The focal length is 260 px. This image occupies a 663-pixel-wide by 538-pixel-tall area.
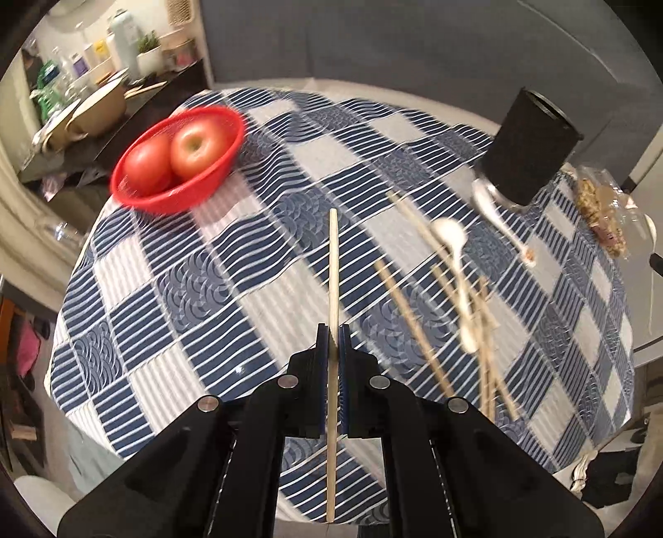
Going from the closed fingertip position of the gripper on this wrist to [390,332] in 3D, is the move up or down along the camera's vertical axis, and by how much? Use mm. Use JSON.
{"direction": "down", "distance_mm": 22}

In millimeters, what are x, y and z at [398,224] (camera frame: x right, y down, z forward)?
(73, -50, 270)

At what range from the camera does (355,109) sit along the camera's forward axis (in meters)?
0.37

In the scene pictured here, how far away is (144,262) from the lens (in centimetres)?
22.8

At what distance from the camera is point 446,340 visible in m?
0.22

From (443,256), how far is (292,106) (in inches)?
13.23

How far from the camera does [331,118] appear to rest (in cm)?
35.3

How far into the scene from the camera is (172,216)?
0.838ft

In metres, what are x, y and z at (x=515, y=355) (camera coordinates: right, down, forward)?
(0.200, 0.093, 0.211)

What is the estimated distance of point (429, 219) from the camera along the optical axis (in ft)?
0.91

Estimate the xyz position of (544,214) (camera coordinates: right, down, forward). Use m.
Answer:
(0.357, -0.092, 0.309)

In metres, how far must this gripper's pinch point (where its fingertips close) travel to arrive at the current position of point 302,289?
0.10

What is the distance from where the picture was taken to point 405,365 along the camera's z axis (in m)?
0.21

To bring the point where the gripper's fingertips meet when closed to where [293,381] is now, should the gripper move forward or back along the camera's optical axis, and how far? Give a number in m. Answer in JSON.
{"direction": "back", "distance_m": 0.054}

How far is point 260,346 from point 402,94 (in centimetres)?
51.8

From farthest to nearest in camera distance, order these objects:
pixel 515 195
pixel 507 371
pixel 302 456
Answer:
pixel 515 195
pixel 507 371
pixel 302 456

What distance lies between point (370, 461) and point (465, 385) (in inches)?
4.40

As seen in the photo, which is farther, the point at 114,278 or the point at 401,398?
the point at 114,278

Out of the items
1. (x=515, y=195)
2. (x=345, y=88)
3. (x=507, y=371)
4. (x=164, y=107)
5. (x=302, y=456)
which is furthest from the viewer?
(x=345, y=88)

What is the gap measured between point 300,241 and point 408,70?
41.7 cm

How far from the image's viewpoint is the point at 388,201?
28.2 centimetres

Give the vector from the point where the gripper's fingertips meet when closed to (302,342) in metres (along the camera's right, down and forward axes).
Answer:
(-0.023, 0.027, 0.079)

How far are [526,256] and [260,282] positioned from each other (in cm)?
32.6

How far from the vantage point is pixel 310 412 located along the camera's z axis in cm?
6.9

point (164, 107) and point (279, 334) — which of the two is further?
point (164, 107)

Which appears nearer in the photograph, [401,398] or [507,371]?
[401,398]

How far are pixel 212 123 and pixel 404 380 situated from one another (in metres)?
0.32
